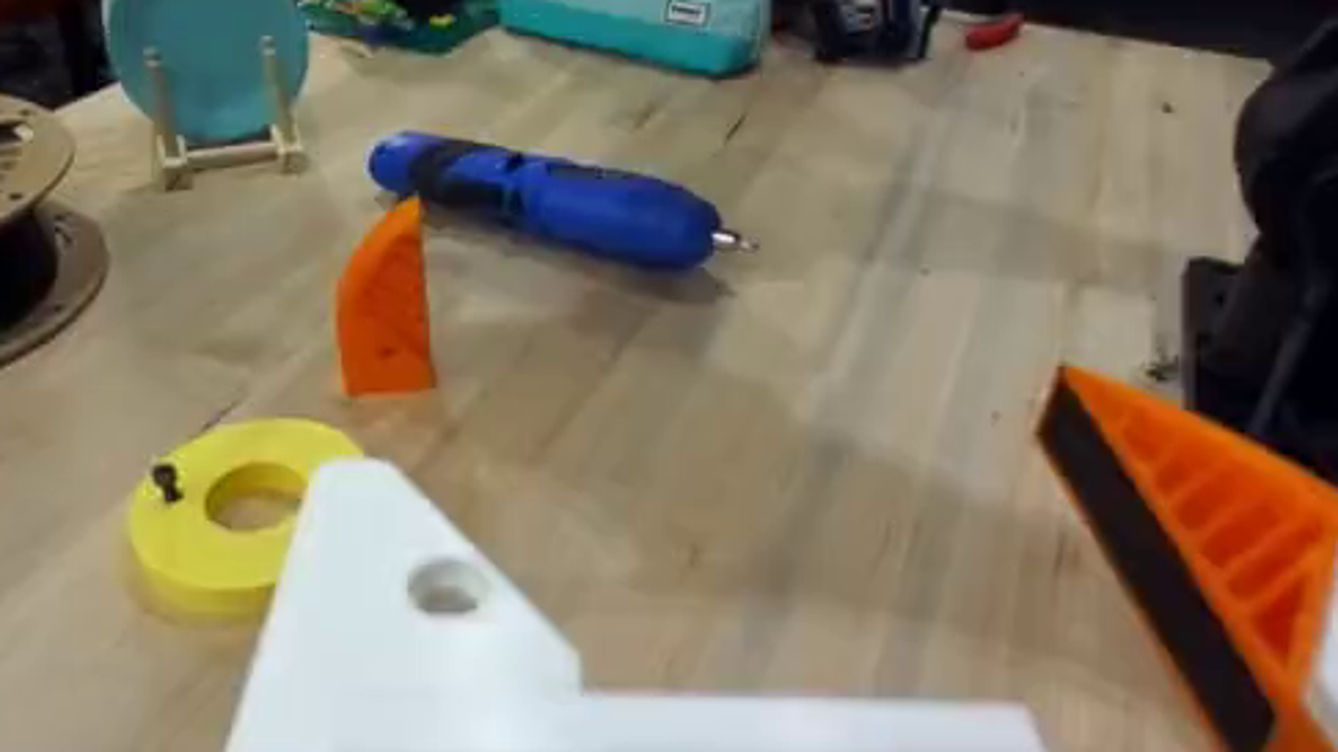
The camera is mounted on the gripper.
- The screwdriver at <618, 213> — how wide is it in reality (centimeters)? Answer in JSON.
- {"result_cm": 4.1}
- The screwdriver at <618, 213> length (centimeters)? Answer in JSON.
- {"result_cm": 22.1}
- Depth-wise, which is further back, the tiny dark screw at <163, 472> or the screwdriver at <618, 213>? Answer in JSON.
- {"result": "screwdriver"}
